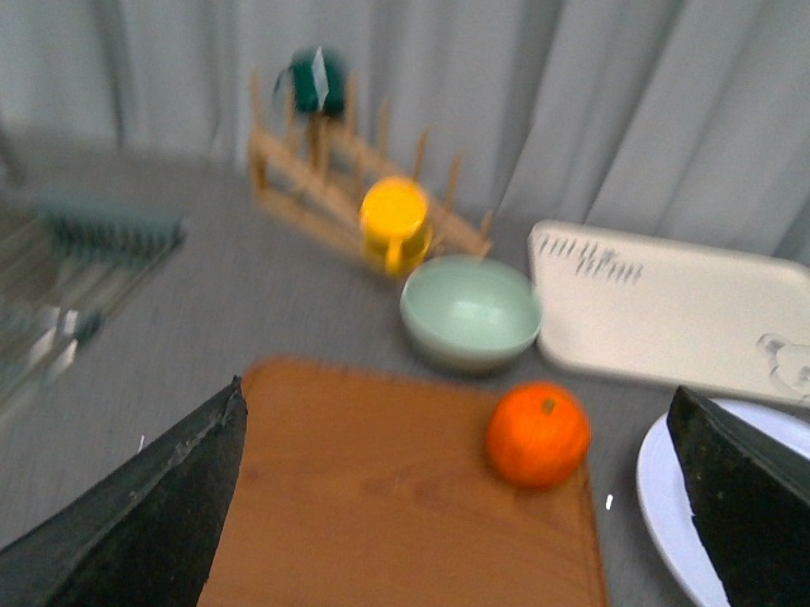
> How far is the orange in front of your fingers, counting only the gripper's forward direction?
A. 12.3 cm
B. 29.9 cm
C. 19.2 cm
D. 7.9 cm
C. 19.2 cm
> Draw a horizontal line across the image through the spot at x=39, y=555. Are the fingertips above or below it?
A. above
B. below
A. above
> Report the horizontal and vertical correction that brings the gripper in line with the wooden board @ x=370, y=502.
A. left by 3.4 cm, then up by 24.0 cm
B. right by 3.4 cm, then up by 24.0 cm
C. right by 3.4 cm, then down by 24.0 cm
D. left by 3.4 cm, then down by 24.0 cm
D. left by 3.4 cm, then down by 24.0 cm
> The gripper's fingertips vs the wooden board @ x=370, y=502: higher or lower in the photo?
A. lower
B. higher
B. higher
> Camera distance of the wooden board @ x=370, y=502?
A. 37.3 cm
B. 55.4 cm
A. 37.3 cm
